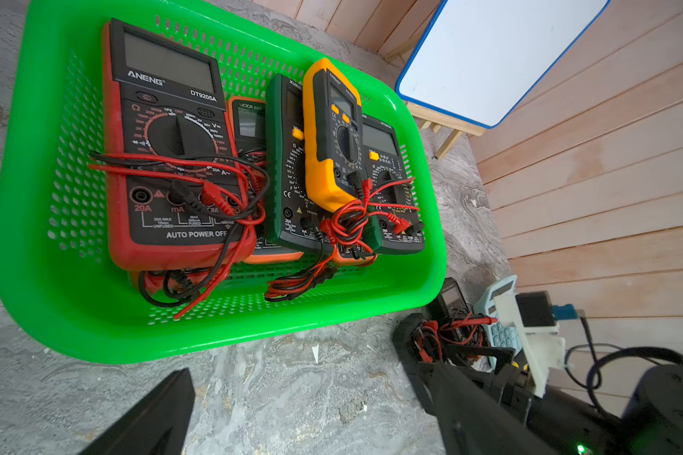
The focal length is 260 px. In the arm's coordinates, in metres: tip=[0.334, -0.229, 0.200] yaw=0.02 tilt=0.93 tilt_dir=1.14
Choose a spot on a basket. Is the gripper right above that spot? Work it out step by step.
Basket: pixel (73, 314)
Spot straight below the gripper: (216, 348)
Offset right in the image ≈ -0.094 m
Offset up in the image ≈ 0.023 m
Image right, in the arm's axes = (cos(yaw), sin(yaw)) = (cos(0.02), sin(0.02)) = (1.000, 0.020)
Image up, in the arm's axes = (-sin(yaw), cos(yaw)) = (-0.020, 1.000)
Move = offset right × image right + offset up × image up = -0.094 × (1.000, 0.020) + 0.023 × (-0.020, 1.000) = (-0.094, 0.021) m
Target = tip + move = (0.334, -0.229) + (-0.094, 0.021) = (0.240, -0.208) m
Length of the move = √((-0.094)² + 0.021²) = 0.096 m
Lined up (within 0.02 m)? 0.096 ≥ 0.02, so no
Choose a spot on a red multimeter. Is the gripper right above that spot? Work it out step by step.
Red multimeter: pixel (175, 152)
Spot straight below the gripper: (216, 348)
Offset right in the image ≈ -0.061 m
Offset up in the image ≈ 0.123 m
Image right, in the arm's axes = (cos(yaw), sin(yaw)) = (cos(0.02), sin(0.02)) = (1.000, 0.020)
Image up, in the arm's axes = (-sin(yaw), cos(yaw)) = (-0.020, 1.000)
Move = offset right × image right + offset up × image up = -0.061 × (1.000, 0.020) + 0.123 × (-0.020, 1.000) = (-0.063, 0.122) m
Target = tip + move = (0.334, -0.229) + (-0.063, 0.122) = (0.271, -0.107) m
Length of the move = √((-0.063)² + 0.122²) = 0.137 m
Lined up (within 0.02 m)? 0.137 ≥ 0.02, so no
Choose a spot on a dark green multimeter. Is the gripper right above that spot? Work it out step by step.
Dark green multimeter: pixel (289, 178)
Spot straight below the gripper: (216, 348)
Offset right in the image ≈ 0.031 m
Offset up in the image ≈ 0.136 m
Image right, in the arm's axes = (cos(yaw), sin(yaw)) = (cos(0.02), sin(0.02)) = (1.000, 0.020)
Image up, in the arm's axes = (-sin(yaw), cos(yaw)) = (-0.020, 1.000)
Move = offset right × image right + offset up × image up = 0.031 × (1.000, 0.020) + 0.136 × (-0.020, 1.000) = (0.028, 0.137) m
Target = tip + move = (0.334, -0.229) + (0.028, 0.137) = (0.362, -0.092) m
Length of the move = √(0.028² + 0.137²) = 0.140 m
Lined up (within 0.02 m)? 0.140 ≥ 0.02, so no
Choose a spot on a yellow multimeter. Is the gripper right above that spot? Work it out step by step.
Yellow multimeter: pixel (329, 138)
Spot straight below the gripper: (216, 348)
Offset right in the image ≈ 0.052 m
Offset up in the image ≈ 0.163 m
Image right, in the arm's axes = (cos(yaw), sin(yaw)) = (cos(0.02), sin(0.02)) = (1.000, 0.020)
Image up, in the arm's axes = (-sin(yaw), cos(yaw)) = (-0.020, 1.000)
Move = offset right × image right + offset up × image up = 0.052 × (1.000, 0.020) + 0.163 × (-0.020, 1.000) = (0.049, 0.164) m
Target = tip + move = (0.334, -0.229) + (0.049, 0.164) = (0.383, -0.065) m
Length of the move = √(0.049² + 0.164²) = 0.171 m
Lined up (within 0.02 m)? 0.171 ≥ 0.02, so no
